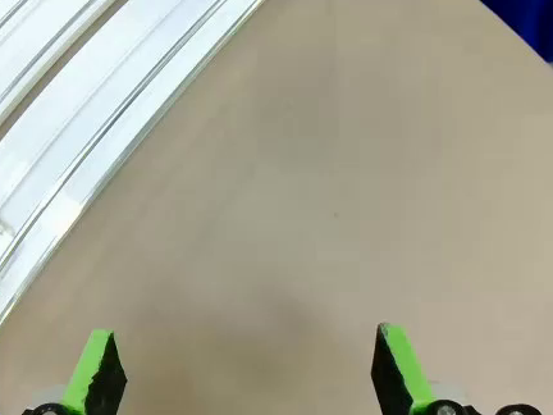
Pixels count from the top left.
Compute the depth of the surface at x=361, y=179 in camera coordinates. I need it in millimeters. 276 mm
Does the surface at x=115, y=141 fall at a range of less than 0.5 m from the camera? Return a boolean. True
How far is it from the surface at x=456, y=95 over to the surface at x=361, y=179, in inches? 3.9 in
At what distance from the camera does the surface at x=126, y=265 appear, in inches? 9.5 in
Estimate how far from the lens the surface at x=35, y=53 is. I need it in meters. 0.244 m
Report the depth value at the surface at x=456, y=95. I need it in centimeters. 30.2 cm
